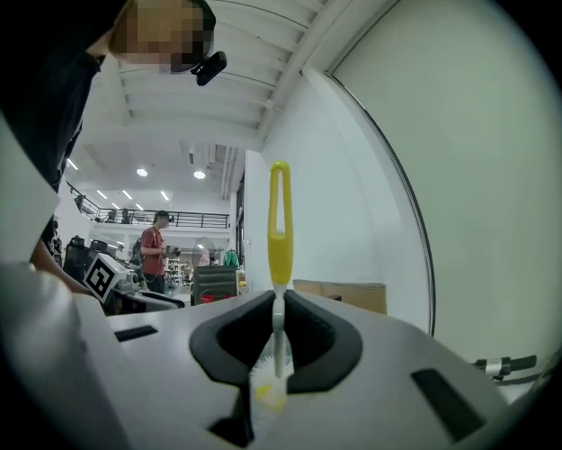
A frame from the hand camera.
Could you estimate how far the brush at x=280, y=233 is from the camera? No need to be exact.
9 cm.
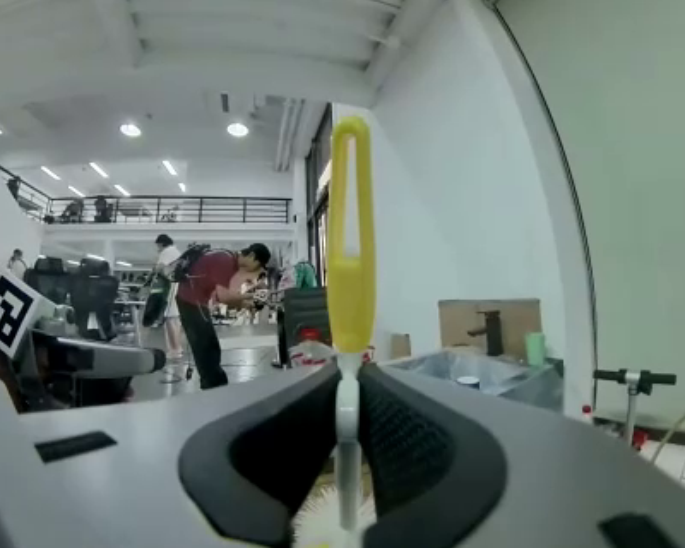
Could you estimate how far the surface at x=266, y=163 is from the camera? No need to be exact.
559 cm.
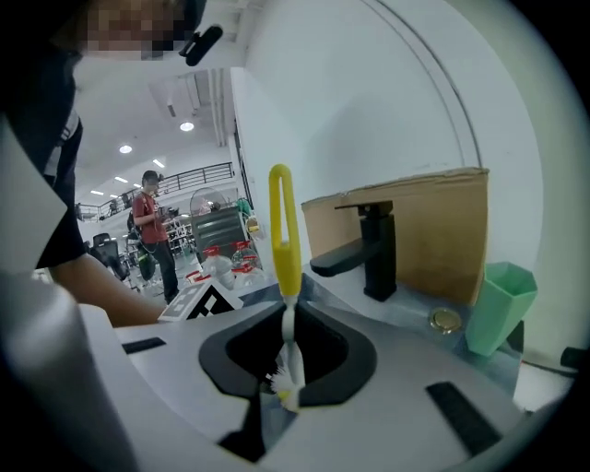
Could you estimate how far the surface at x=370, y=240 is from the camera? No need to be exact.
20 cm.
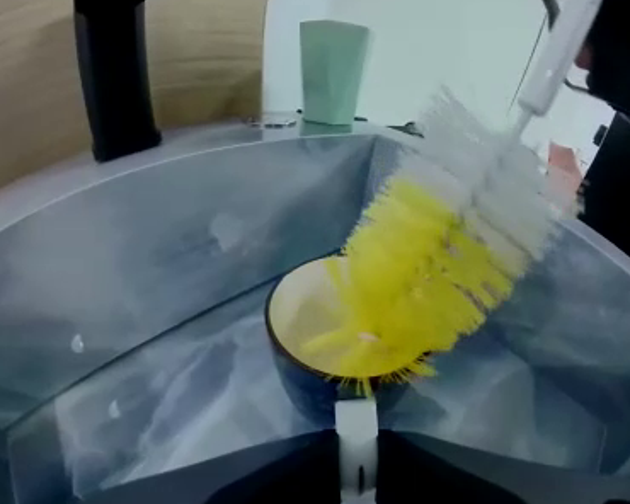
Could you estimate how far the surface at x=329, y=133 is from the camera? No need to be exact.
21 cm.
